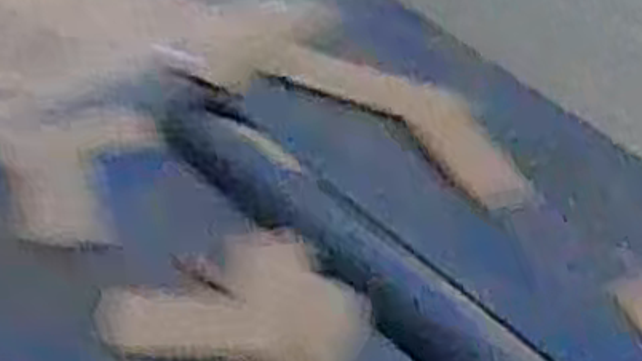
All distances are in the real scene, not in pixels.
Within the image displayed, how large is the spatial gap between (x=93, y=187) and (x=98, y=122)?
0.054 meters

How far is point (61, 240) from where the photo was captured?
0.579 meters

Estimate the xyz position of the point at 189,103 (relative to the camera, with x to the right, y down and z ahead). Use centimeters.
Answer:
(-7.7, -4.6, 67.2)

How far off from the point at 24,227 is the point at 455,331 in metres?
0.222

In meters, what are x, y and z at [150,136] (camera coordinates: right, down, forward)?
(-0.095, -0.025, 0.645)

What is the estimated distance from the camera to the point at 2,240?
576mm

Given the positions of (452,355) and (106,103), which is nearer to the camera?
(452,355)

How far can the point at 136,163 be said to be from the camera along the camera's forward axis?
2.076ft

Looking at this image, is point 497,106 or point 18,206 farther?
point 497,106

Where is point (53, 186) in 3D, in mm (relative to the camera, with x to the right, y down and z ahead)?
(-138, 3, 600)

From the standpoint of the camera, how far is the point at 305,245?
23.09 inches

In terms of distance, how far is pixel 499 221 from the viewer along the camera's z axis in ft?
2.105

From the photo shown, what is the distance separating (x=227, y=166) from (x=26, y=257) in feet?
0.397

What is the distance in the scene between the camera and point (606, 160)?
0.656m

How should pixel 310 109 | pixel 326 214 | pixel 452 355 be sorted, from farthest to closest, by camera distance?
pixel 310 109 > pixel 326 214 > pixel 452 355

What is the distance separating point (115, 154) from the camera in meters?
0.637

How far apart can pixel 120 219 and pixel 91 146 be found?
0.068m

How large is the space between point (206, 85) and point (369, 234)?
0.160m

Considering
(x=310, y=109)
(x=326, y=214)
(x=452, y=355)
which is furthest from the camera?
(x=310, y=109)

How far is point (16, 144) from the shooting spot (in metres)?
0.623

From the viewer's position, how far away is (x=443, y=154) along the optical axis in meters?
0.664

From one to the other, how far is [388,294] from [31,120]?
0.227 metres

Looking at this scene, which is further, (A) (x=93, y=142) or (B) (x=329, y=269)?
(A) (x=93, y=142)
